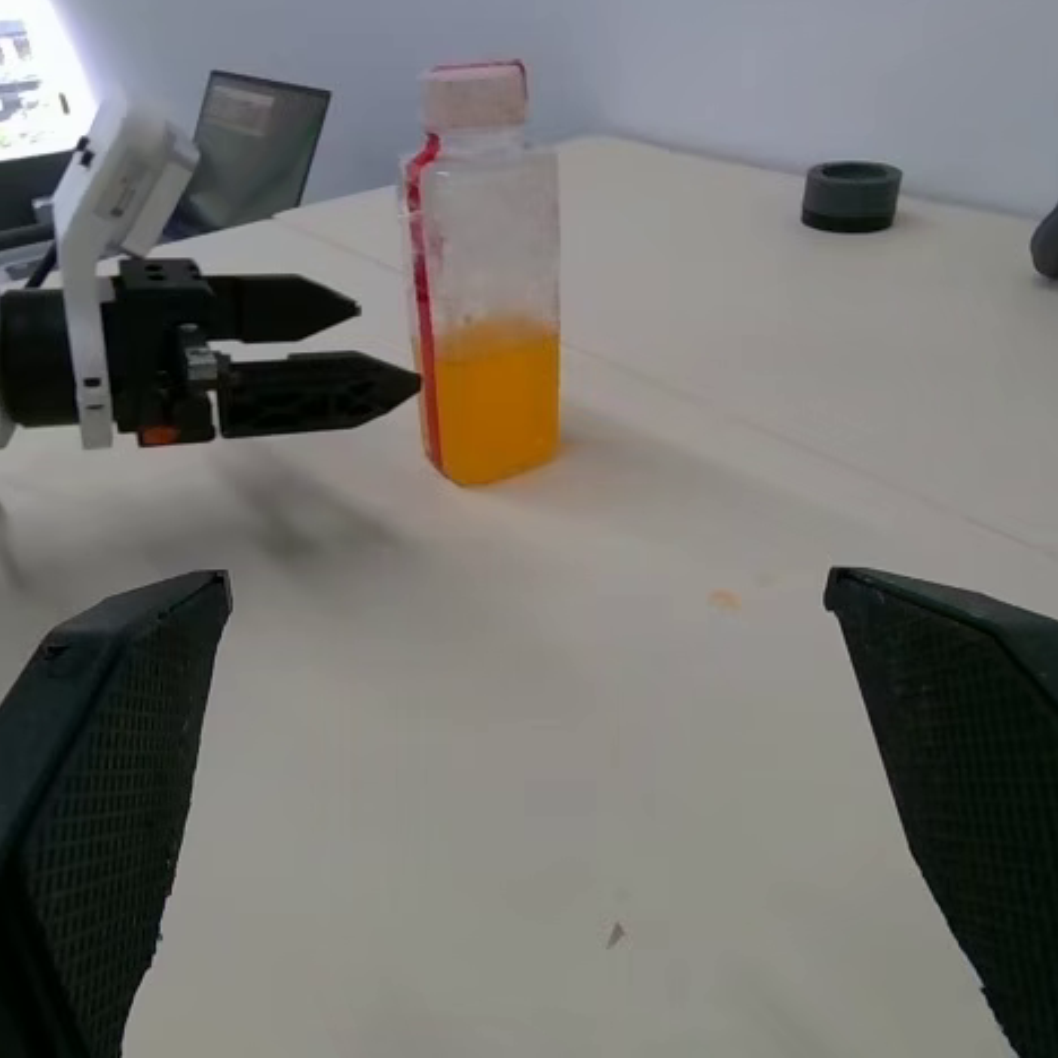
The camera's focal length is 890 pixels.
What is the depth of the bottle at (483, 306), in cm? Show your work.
Real size ≈ 16.1 cm
Edges: (475, 63), (490, 483)
Size in pixels = √((490 − 475)² + (483 − 63)²) = 420 px
Depth = focal length × real size / size in pixels = 890 × 16.1 / 420 = 34.1 cm
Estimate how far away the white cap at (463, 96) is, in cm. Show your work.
Real size ≈ 3.7 cm
Edges: (424, 100), (525, 91)
Size in pixels = √((525 − 424)² + (100 − 91)²) = 101 px
Depth = focal length × real size / size in pixels = 890 × 3.7 / 101 = 32.6 cm
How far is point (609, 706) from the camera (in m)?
0.271
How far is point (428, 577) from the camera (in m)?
0.335
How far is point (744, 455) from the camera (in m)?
0.393
